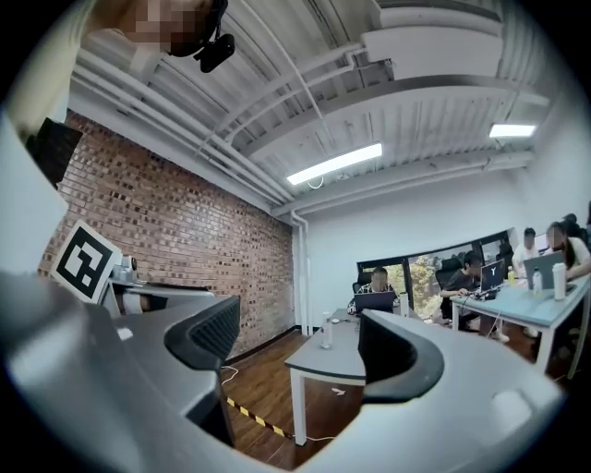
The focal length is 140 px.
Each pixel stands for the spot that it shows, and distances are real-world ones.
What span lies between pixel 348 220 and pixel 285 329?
8.142 ft

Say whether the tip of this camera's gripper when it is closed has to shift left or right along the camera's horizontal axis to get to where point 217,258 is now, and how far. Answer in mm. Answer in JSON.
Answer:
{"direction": "left", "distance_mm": 978}

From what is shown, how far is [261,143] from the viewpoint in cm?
152.1

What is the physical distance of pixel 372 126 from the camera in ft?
4.839

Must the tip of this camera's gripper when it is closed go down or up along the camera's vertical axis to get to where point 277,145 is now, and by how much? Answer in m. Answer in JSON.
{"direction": "up", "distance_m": 1.061}

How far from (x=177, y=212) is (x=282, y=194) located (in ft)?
5.352

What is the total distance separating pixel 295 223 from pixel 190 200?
6.332ft

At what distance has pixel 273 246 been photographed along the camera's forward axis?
2.567 metres

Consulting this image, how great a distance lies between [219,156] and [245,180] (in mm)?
568

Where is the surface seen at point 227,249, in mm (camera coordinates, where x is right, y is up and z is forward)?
(-924, -249, 1667)

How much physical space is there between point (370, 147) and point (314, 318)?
2.945m

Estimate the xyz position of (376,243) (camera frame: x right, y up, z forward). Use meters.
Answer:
(1.435, -0.239, 2.388)

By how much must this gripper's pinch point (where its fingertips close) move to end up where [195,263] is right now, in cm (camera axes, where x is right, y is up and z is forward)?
(-110.0, -30.0, 115.0)

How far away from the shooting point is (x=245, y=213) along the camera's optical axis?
2.066m

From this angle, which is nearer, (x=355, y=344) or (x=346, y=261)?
(x=355, y=344)

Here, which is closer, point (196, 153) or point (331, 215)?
point (196, 153)

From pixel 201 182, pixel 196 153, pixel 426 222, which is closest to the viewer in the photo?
pixel 196 153

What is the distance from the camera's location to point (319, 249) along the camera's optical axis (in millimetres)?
2852

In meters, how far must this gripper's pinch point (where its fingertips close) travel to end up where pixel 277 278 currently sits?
2.520

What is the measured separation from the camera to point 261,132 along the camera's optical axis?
1.577 meters

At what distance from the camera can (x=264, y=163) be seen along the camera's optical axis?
2.094m

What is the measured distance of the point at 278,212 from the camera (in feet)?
8.597

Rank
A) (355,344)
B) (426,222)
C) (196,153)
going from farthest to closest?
(426,222)
(196,153)
(355,344)

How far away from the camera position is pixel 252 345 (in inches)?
62.53

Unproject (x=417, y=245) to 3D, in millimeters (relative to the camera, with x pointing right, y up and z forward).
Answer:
(2117, -262, 2030)

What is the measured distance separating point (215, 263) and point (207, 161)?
1.349 meters

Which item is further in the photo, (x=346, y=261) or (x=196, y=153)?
(x=346, y=261)
